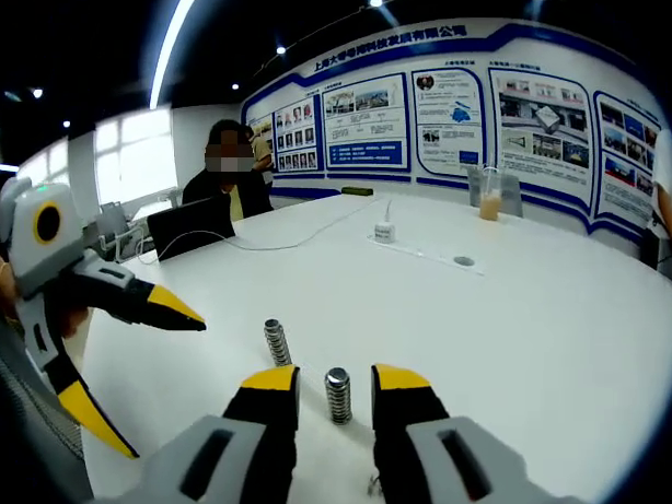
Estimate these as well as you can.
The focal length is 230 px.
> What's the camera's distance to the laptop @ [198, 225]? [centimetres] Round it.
51 cm
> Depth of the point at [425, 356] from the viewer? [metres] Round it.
0.19 m
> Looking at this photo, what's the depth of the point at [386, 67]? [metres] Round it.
1.79 m
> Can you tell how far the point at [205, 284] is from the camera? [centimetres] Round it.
34 cm
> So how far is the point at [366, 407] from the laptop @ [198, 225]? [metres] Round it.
0.56 m
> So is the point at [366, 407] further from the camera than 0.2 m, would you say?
no
